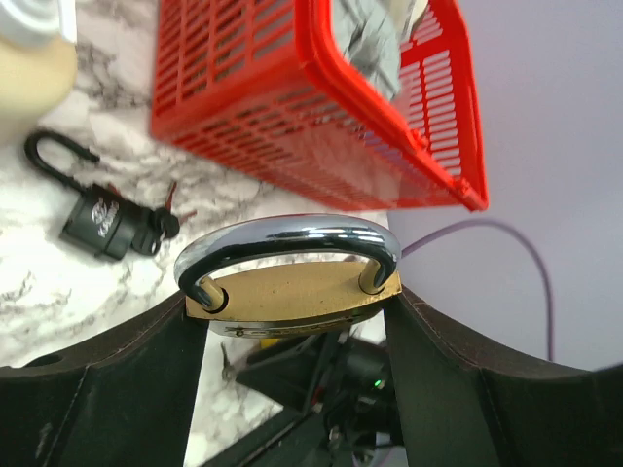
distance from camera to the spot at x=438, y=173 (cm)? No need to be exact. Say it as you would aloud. forty centimetres
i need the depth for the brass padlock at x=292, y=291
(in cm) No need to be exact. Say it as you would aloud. twelve centimetres
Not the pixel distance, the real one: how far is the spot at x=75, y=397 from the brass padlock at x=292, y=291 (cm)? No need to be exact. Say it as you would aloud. seven centimetres
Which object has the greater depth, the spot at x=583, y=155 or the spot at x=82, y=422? the spot at x=583, y=155
